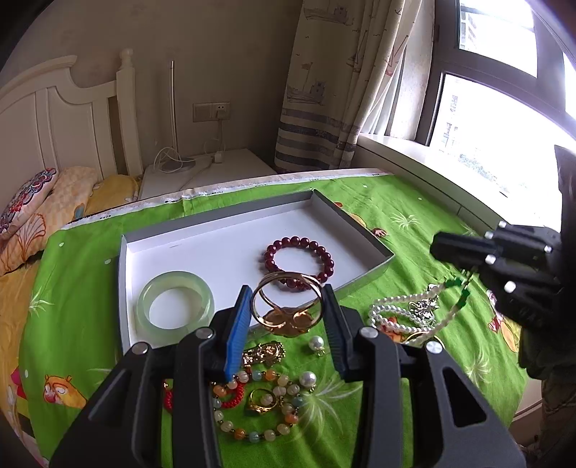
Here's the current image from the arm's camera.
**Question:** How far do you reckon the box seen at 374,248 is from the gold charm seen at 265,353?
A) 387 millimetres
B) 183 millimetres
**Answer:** B

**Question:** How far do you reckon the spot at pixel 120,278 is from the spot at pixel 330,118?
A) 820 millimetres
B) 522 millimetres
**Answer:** A

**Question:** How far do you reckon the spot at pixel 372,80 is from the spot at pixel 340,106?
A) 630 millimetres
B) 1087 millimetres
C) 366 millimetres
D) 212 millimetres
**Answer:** D

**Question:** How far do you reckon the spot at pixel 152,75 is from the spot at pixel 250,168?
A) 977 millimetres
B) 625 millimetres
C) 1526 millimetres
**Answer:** B

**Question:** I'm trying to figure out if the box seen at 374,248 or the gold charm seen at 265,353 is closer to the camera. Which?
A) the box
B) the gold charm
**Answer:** B

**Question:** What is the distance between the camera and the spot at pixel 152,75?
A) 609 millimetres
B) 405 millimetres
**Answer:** A

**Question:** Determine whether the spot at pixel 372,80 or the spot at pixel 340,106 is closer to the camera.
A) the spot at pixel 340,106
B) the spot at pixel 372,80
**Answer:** B

